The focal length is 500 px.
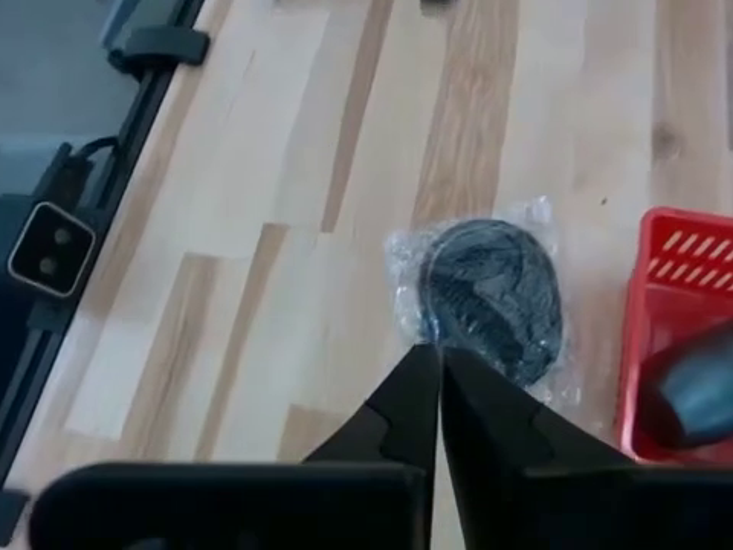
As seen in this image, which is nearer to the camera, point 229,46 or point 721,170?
point 721,170

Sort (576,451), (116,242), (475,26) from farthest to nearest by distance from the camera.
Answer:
(475,26) → (116,242) → (576,451)

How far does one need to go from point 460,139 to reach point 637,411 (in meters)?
0.183

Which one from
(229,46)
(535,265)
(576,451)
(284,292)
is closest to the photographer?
(576,451)

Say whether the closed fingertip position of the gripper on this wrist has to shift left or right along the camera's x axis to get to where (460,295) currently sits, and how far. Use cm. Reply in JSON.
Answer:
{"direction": "right", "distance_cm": 3.4}

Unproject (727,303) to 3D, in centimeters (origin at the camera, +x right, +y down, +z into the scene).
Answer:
(19.0, 1.5, 24.9)

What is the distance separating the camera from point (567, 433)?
0.213 feet

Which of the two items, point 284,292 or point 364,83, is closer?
point 284,292

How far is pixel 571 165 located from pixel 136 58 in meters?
0.306

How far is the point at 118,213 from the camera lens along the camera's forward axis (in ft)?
1.052

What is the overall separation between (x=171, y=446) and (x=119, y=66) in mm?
278

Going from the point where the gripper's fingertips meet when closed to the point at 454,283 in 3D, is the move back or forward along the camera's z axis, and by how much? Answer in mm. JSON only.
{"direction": "forward", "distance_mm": 157}

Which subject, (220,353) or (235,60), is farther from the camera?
(235,60)

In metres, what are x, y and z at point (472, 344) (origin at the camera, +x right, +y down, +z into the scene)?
(0.055, 0.036, 0.254)

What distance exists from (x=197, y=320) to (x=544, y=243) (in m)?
0.202

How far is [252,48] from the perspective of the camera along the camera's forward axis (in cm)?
35.4

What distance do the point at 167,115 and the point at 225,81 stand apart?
0.149 ft

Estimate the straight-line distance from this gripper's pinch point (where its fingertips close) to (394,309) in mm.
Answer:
166

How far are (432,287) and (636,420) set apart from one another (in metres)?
0.116

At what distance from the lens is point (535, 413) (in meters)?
0.071

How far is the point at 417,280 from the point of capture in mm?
278

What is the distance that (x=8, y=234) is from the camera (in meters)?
0.260

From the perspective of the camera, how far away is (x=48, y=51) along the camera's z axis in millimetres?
1564

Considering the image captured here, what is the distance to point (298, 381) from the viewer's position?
268 millimetres

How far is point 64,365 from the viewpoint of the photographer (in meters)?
0.289

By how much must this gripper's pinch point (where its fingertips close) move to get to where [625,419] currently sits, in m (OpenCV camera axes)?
(0.086, 0.038, 0.080)

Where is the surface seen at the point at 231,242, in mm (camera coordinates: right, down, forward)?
(-81, -20, 303)
